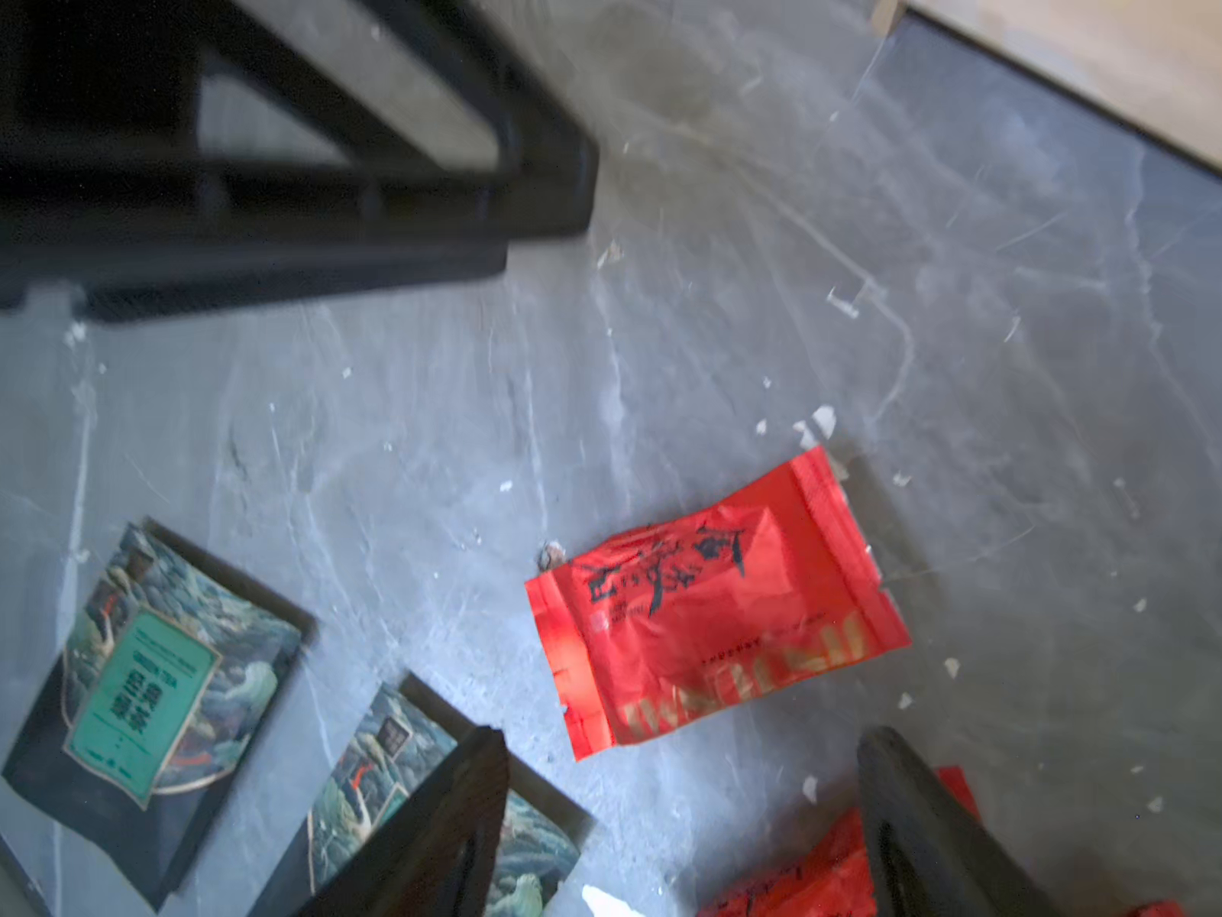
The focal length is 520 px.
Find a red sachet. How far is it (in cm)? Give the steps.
Location: (737, 600)
Opposite edges: (548, 660), (865, 544)
Size in the image = sqrt((865 - 548)^2 + (660 - 544)^2) = 338 px
True size: about 10.0 cm
Distance from the camera = focal length * true size / size in the image = 520 * 10.0 / 338 = 15.4 cm
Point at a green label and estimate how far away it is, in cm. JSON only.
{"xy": [162, 663], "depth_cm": 17.3}
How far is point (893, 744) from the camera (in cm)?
8.6
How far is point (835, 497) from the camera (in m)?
0.15
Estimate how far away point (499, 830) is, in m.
0.09
